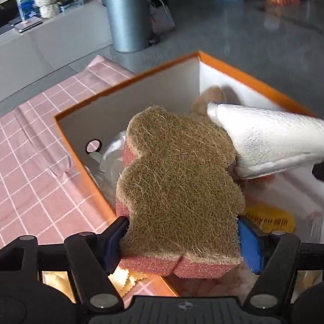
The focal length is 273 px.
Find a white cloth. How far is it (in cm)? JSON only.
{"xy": [286, 140], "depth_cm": 17.2}
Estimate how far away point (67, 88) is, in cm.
48.2
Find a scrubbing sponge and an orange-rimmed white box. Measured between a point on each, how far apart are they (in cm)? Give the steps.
Scrubbing sponge: at (180, 176), depth ~ 14.2 cm
Orange-rimmed white box: at (147, 97), depth ~ 31.3 cm
Gap across the image ~ 9.1 cm
Depth gap = 31.3 - 14.2 = 17.1 cm
Distance = sqrt(gap across the image**2 + depth gap**2) = sqrt(9.1**2 + 17.1**2) = 19.4 cm
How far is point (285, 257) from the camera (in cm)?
7.9
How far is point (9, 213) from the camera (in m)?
0.296
